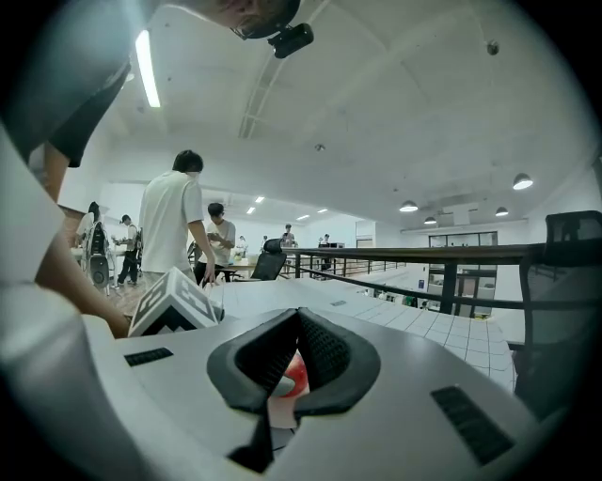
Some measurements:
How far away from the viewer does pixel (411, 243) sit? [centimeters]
515.8 centimeters
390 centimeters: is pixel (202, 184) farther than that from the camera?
no
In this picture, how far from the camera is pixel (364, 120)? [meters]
2.164 meters
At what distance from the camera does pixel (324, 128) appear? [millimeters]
2501 millimeters
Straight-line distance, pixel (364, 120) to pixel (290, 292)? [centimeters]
320.6 centimeters
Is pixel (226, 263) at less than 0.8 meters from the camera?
no
